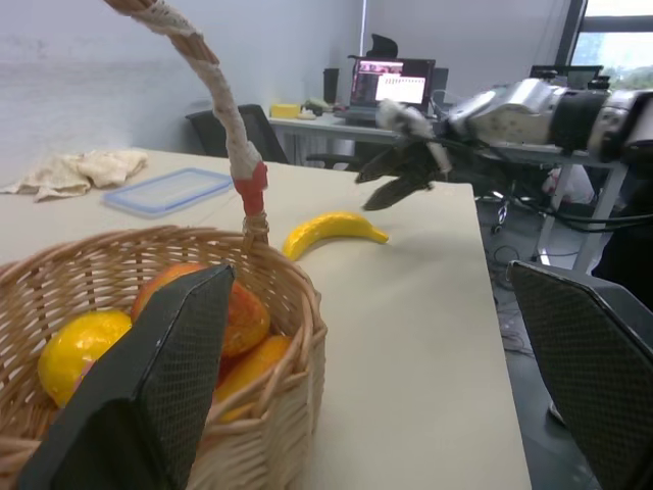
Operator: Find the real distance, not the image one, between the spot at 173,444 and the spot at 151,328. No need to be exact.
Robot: 2 centimetres.
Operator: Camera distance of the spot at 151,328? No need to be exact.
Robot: 7 centimetres.
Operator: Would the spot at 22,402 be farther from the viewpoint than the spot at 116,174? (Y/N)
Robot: N.
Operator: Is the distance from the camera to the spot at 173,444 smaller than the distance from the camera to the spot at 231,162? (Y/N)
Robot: Y.
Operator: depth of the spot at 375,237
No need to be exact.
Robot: 54 centimetres.
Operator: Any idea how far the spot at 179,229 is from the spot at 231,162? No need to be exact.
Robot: 8 centimetres.
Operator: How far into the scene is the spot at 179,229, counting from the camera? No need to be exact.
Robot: 30 centimetres.
